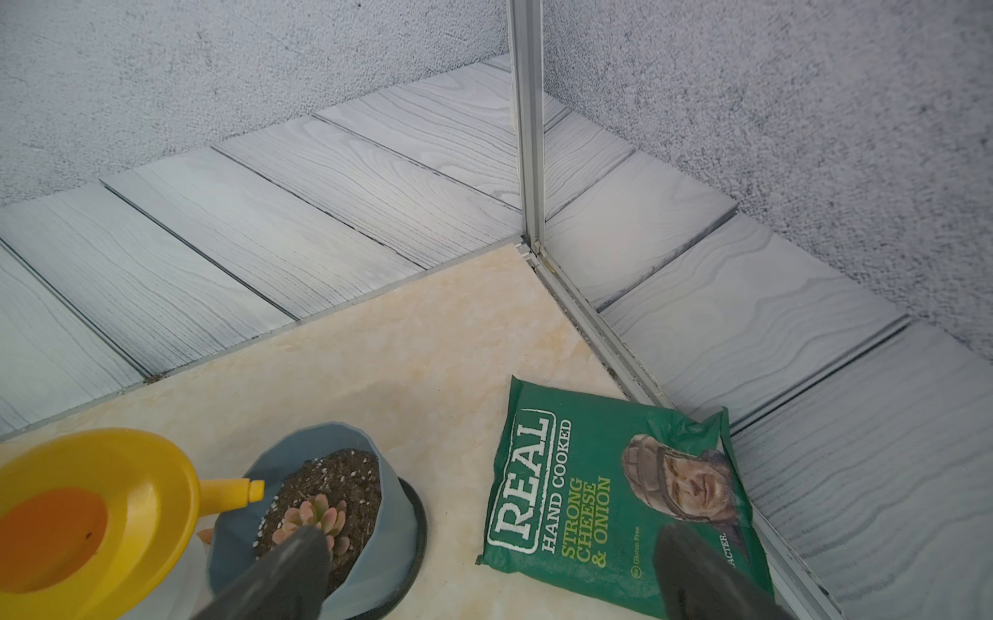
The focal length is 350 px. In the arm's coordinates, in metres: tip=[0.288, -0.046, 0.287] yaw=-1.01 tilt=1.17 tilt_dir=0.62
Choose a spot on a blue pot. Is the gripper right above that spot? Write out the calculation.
Blue pot: at (389, 515)
Spot straight below the gripper: (537, 609)
Gap right in the image ≈ -0.101 m
Gap up in the image ≈ 0.044 m
Image right, in the arm's axes = (cos(yaw), sin(yaw)) = (cos(-1.01), sin(-1.01)) = (0.532, -0.847)
Image up, in the arm's axes = (-sin(yaw), cos(yaw)) = (0.847, 0.532)
Move = gap right × image right + gap up × image up = -0.101 × (0.532, -0.847) + 0.044 × (0.847, 0.532) = (-0.016, 0.109) m
Goal = tip + move = (0.288, -0.046) + (-0.016, 0.109) = (0.272, 0.063) m
Length of the move = √((-0.016)² + 0.109²) = 0.110 m
Lined up (within 0.02 m)? 0.110 ≥ 0.02, so no
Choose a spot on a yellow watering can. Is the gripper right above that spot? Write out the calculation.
Yellow watering can: at (96, 510)
Spot straight below the gripper: (537, 609)
Gap right in the image ≈ -0.208 m
Gap up in the image ≈ 0.022 m
Image right, in the arm's axes = (cos(yaw), sin(yaw)) = (cos(-1.01), sin(-1.01)) = (0.532, -0.847)
Image up, in the arm's axes = (-sin(yaw), cos(yaw)) = (0.847, 0.532)
Move = gap right × image right + gap up × image up = -0.208 × (0.532, -0.847) + 0.022 × (0.847, 0.532) = (-0.092, 0.188) m
Goal = tip + move = (0.288, -0.046) + (-0.092, 0.188) = (0.196, 0.142) m
Length of the move = √((-0.092)² + 0.188²) = 0.209 m
Lined up (within 0.02 m)? 0.209 ≥ 0.02, so no
